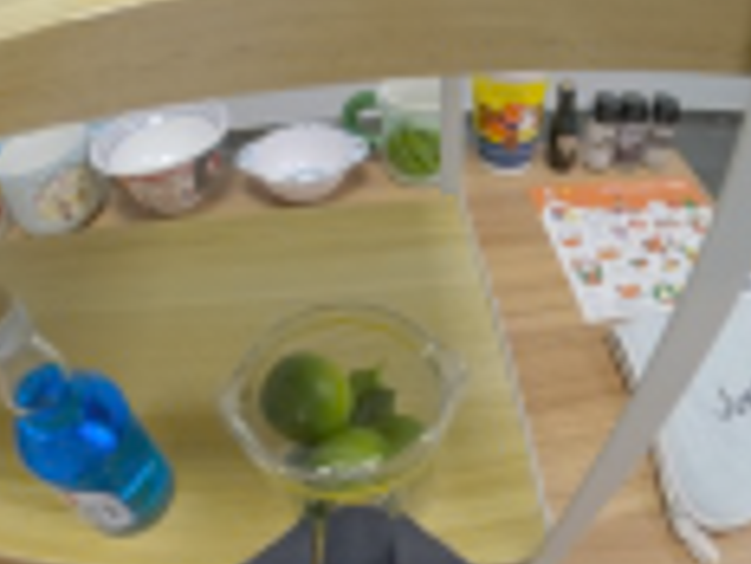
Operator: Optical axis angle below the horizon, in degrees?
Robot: 44
